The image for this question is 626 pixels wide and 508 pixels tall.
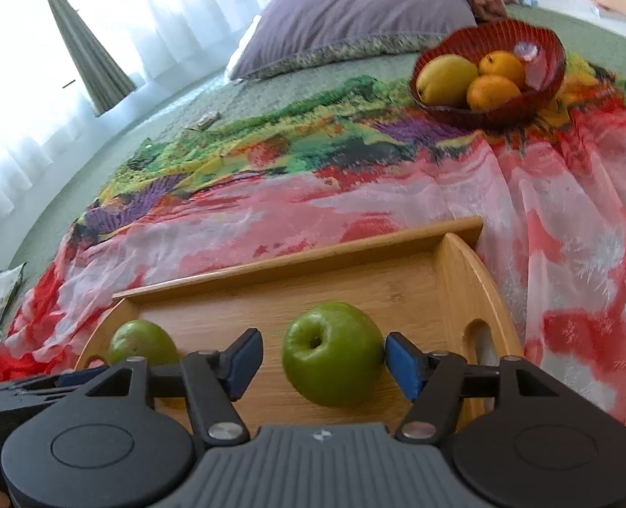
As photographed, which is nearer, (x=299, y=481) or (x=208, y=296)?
(x=299, y=481)

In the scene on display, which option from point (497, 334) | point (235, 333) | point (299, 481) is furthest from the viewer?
point (235, 333)

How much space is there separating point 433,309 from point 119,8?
1.80 meters

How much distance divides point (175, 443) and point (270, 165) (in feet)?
1.31

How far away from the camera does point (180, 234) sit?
387 mm

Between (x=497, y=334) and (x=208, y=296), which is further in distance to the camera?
(x=208, y=296)

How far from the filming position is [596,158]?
0.21 meters

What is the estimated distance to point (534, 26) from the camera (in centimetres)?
27.7

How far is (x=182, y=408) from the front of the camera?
21.0 centimetres

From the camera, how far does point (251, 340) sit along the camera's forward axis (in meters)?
0.12

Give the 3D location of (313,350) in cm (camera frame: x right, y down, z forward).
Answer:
(0.0, 4.0, 13.4)

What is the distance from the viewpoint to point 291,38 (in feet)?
2.30

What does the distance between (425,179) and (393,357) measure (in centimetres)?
20.8

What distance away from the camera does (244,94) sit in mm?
784

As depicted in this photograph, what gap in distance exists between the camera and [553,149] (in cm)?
24.3

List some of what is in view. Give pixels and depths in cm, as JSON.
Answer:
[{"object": "red bowl", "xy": [545, 53], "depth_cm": 26.4}, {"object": "yellow mango", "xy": [445, 79], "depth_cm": 32.9}, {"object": "colourful cloth", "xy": [372, 195], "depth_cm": 30.5}, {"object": "green apple", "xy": [333, 358], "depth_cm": 12.7}]

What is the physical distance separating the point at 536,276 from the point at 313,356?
146 mm

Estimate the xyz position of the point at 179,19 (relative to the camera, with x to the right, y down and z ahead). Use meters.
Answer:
(-0.632, -1.086, 1.163)
